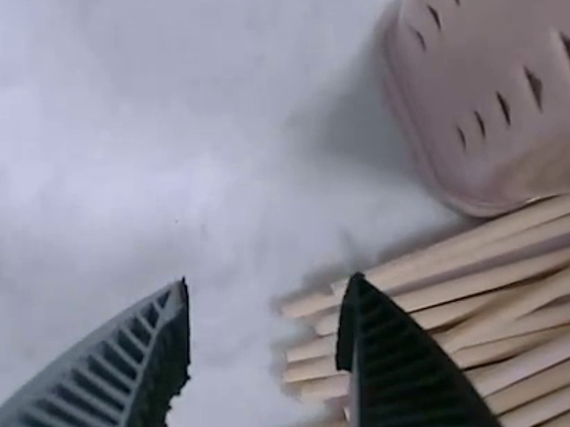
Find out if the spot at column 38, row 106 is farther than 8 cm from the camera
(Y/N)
Y

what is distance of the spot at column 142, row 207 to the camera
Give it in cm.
Roughly 18.3 cm.

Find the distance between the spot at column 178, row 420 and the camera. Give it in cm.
Estimated at 18.2 cm.

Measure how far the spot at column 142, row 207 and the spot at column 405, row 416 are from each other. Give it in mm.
Straight line: 109 mm.

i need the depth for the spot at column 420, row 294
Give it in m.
0.176 m, roughly.

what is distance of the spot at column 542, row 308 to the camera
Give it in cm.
That's 17.5 cm.

